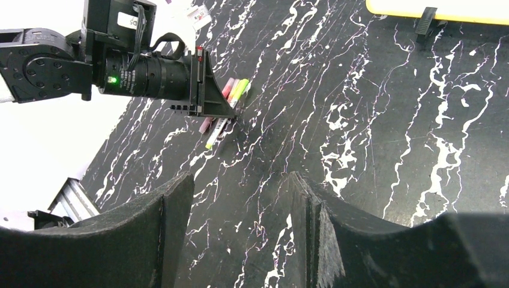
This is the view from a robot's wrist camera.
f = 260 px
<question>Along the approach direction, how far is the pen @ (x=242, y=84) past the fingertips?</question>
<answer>0.308 m</answer>
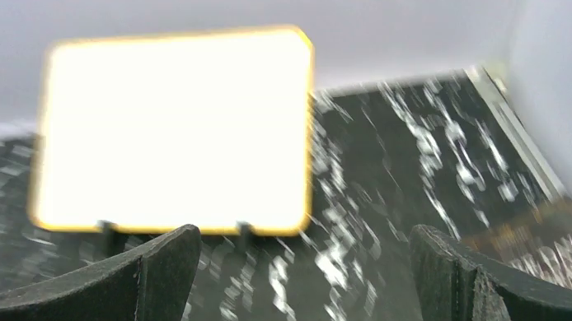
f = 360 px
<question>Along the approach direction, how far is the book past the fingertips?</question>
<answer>0.082 m</answer>
